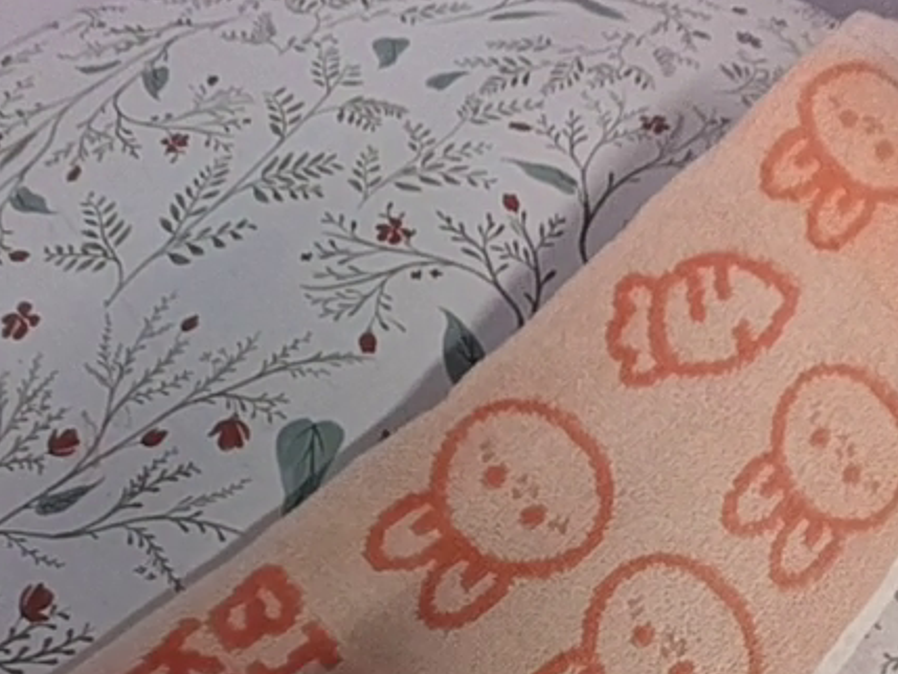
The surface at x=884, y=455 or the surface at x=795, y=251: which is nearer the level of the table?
the surface at x=884, y=455
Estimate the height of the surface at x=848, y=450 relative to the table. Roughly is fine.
23 mm
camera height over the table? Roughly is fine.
183 mm
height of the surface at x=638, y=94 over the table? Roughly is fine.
0 mm
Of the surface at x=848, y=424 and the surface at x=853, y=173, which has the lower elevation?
the surface at x=848, y=424
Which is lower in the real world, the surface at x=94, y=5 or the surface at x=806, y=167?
the surface at x=94, y=5
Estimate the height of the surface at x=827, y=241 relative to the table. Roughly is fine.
51 mm
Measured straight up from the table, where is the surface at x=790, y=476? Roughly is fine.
17 mm
